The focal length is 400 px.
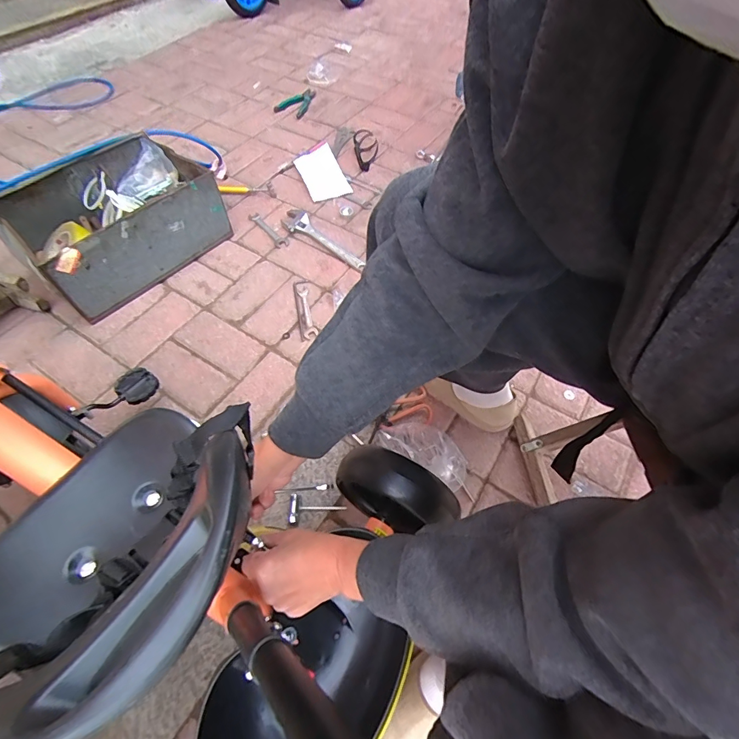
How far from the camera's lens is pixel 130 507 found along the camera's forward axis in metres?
0.369

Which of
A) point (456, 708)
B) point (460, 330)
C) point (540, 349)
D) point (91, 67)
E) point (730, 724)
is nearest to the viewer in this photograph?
point (730, 724)

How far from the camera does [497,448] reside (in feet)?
2.368

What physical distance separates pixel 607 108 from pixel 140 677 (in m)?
0.327

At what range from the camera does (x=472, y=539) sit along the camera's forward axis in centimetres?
30.9

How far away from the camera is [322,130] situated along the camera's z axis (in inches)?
49.26

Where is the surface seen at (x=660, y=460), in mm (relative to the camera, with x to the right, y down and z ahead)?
(308, 96, 421)

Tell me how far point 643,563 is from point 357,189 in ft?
3.586

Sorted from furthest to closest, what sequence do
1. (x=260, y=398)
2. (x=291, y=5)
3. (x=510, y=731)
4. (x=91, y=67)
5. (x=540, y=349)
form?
(x=291, y=5)
(x=91, y=67)
(x=260, y=398)
(x=540, y=349)
(x=510, y=731)

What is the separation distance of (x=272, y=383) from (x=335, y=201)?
0.563 meters

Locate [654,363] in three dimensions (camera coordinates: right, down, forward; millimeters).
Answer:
(150, -3, 210)

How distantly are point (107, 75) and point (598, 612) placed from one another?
70.99 inches

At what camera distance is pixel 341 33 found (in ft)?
5.114

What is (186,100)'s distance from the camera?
126.9 centimetres

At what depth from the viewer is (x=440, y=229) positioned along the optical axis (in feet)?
0.970

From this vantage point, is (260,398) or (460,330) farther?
(260,398)

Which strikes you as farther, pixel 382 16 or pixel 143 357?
pixel 382 16

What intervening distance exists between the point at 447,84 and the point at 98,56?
3.921 feet

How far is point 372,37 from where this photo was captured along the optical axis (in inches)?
62.61

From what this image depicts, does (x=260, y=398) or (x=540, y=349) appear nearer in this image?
(x=540, y=349)

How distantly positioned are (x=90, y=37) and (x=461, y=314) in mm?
1840

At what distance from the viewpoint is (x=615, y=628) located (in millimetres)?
190

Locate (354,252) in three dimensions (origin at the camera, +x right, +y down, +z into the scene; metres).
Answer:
(-0.036, -0.291, 0.988)
